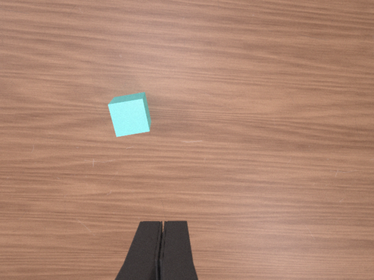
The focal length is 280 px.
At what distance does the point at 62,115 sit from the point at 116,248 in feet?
0.490

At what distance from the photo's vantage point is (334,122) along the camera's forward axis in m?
0.255

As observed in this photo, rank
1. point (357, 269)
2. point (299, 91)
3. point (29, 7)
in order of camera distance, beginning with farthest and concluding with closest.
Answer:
point (357, 269)
point (299, 91)
point (29, 7)

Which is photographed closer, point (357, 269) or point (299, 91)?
point (299, 91)

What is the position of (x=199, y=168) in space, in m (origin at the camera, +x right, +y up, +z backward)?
(0.012, -0.028, -0.263)

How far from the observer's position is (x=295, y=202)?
11.20 inches

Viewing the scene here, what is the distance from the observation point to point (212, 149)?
25.6cm

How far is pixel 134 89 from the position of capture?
231 millimetres

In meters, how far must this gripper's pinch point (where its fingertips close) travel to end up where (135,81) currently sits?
0.140

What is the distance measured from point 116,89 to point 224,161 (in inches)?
4.63

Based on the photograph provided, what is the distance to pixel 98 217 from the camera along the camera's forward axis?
0.274 metres

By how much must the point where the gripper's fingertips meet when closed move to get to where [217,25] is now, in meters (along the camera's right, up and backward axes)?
(0.035, 0.140, -0.083)

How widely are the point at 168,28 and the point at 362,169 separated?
0.759ft

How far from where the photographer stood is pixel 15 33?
0.210 metres

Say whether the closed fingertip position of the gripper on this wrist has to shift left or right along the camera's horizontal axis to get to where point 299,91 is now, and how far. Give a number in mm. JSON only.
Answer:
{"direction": "right", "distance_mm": 110}

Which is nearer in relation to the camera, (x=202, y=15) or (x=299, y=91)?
(x=202, y=15)

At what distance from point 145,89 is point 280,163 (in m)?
0.146

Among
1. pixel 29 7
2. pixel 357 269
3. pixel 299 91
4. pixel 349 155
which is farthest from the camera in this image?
pixel 357 269

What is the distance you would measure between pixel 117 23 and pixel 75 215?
183 millimetres

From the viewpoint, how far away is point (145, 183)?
0.264 m

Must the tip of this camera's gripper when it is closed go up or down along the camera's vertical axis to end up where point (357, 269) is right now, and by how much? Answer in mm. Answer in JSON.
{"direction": "down", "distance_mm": 104}

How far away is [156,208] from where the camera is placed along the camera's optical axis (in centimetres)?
27.5

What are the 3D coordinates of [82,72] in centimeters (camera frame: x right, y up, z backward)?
(-8.4, 5.5, -22.3)

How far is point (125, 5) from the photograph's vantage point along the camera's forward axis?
0.208m

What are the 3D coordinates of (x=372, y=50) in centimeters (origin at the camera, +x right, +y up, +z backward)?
(15.7, 7.6, -23.3)

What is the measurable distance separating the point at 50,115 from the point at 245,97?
168 millimetres
